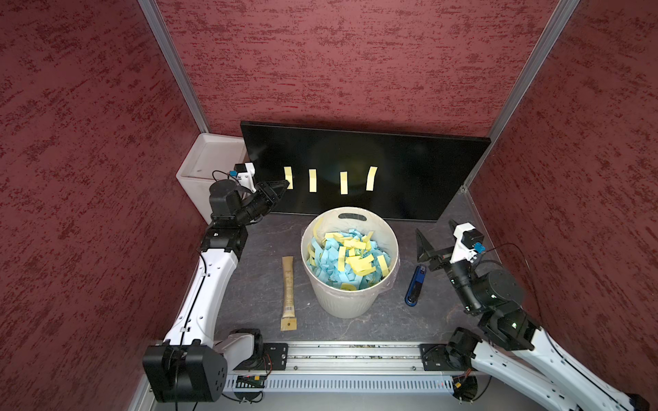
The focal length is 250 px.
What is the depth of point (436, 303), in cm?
86.7
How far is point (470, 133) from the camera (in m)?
1.064
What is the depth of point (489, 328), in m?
0.491
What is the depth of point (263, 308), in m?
0.849
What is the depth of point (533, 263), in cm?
84.8
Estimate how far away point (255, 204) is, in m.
0.620
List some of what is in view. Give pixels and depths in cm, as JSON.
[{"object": "beige plastic waste bin", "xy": [340, 303], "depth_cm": 68.7}, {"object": "white plastic drawer unit", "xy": [210, 160], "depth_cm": 98.8}, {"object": "aluminium base rail", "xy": [316, 358], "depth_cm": 76.8}, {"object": "pile of discarded notes", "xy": [349, 259], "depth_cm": 70.2}, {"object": "black flat monitor", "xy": [398, 173], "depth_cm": 123.6}]
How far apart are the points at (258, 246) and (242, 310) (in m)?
0.250
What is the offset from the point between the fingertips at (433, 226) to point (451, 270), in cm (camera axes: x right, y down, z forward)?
1.0, 9.2, -7.7
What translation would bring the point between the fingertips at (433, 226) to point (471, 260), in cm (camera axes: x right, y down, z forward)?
3.7, 6.1, -11.0
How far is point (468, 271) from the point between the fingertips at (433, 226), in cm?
13.4
